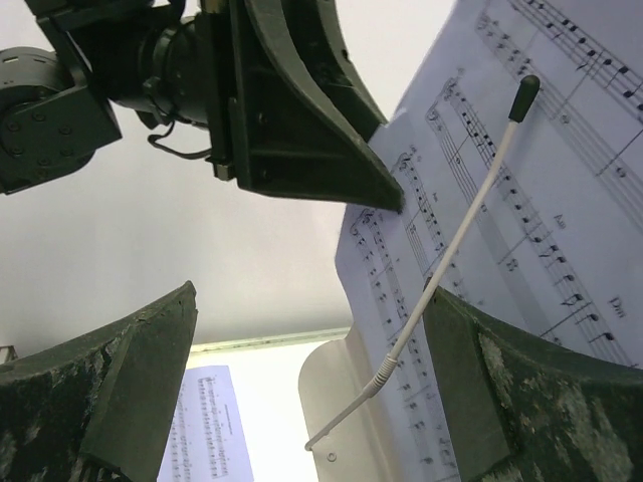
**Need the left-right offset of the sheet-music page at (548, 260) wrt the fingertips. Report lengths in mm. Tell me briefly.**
75 mm to the right or so.

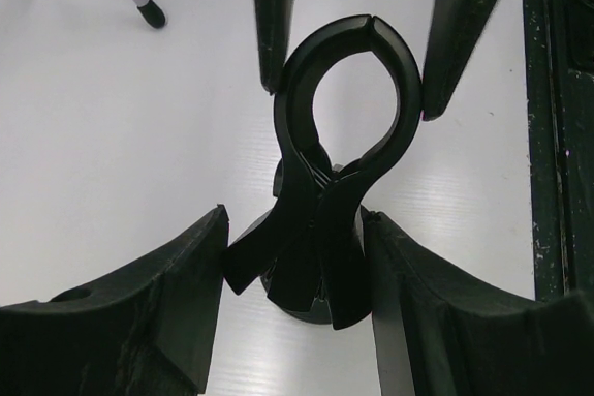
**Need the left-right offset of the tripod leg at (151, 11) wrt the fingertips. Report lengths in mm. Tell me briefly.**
163 mm to the left or so.

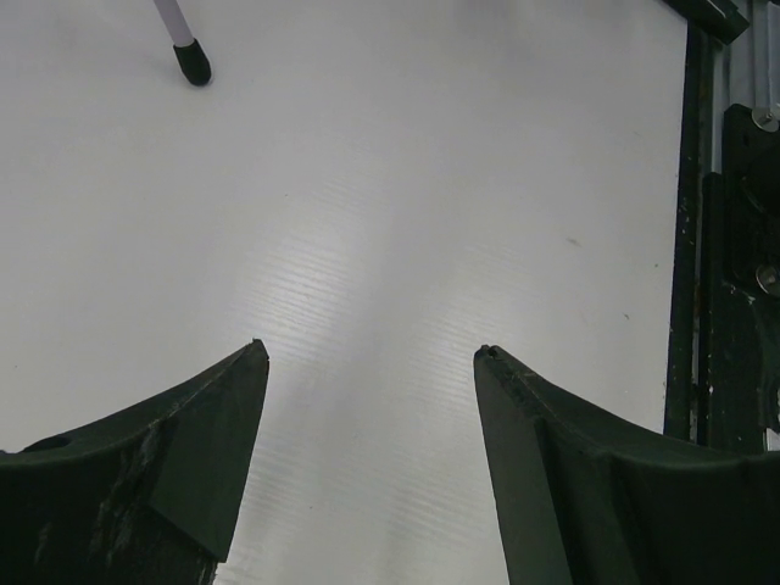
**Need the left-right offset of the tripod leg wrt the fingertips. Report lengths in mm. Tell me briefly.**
131 mm to the left or so.

